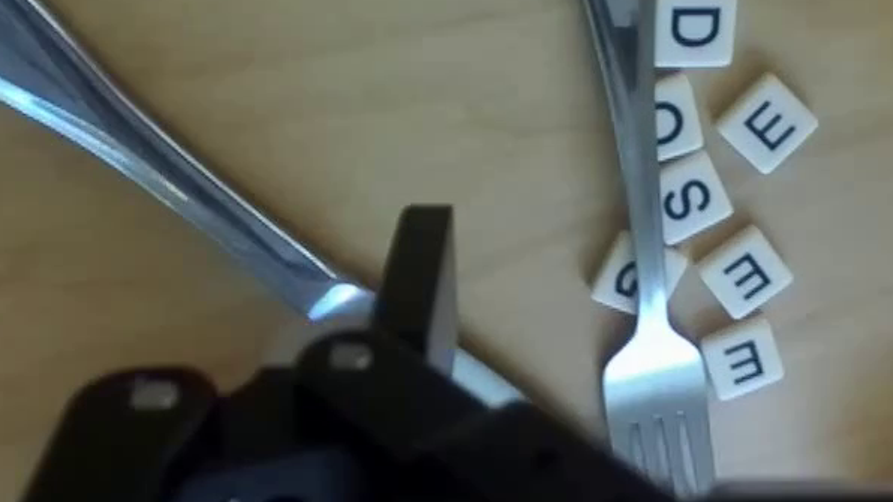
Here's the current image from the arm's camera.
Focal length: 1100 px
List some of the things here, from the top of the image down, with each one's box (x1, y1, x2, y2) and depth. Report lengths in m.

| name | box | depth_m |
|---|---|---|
| white letter tile | [716, 73, 820, 174] | 0.258 |
| white letter tile | [655, 73, 704, 162] | 0.254 |
| white letter tile | [661, 151, 734, 244] | 0.262 |
| white letter tile | [697, 226, 794, 319] | 0.271 |
| white letter tile | [592, 229, 689, 315] | 0.267 |
| white letter tile | [701, 318, 785, 400] | 0.280 |

